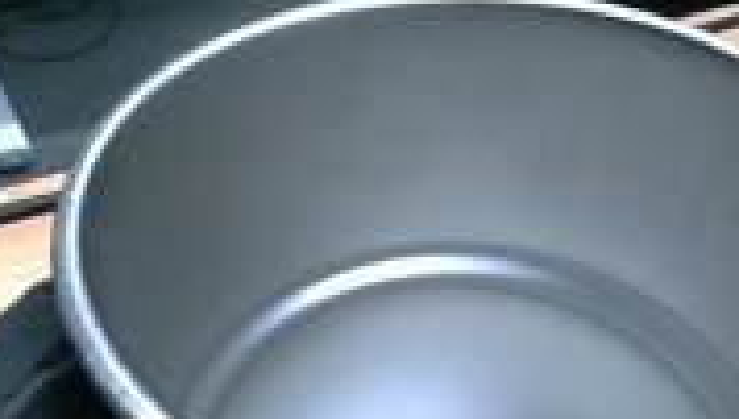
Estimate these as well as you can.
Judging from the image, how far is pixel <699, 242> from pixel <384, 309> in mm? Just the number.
41
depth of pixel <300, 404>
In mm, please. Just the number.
116
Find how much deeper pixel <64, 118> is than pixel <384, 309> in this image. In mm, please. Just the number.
1443
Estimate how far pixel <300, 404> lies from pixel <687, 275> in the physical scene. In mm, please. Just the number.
51
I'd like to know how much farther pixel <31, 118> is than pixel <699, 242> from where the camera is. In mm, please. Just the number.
1454
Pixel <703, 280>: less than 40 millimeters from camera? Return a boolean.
false
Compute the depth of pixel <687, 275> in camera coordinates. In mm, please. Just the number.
107
